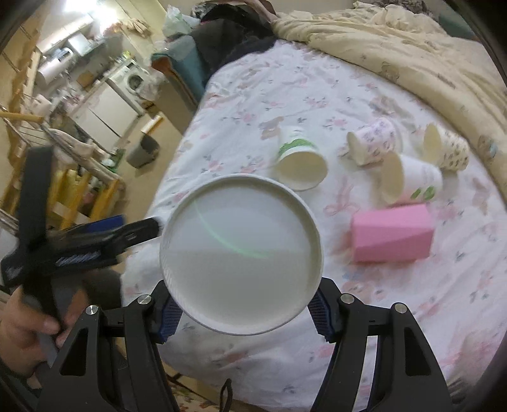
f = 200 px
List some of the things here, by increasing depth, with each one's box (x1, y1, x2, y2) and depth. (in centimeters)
- pink box: [351, 204, 434, 262]; 14.8 cm
- white plastic bag: [136, 59, 166, 102]; 69.3 cm
- gray trash bin: [126, 134, 160, 168]; 136.1 cm
- white cabinet: [72, 83, 138, 151]; 174.6 cm
- washing machine: [106, 59, 149, 115]; 184.5 cm

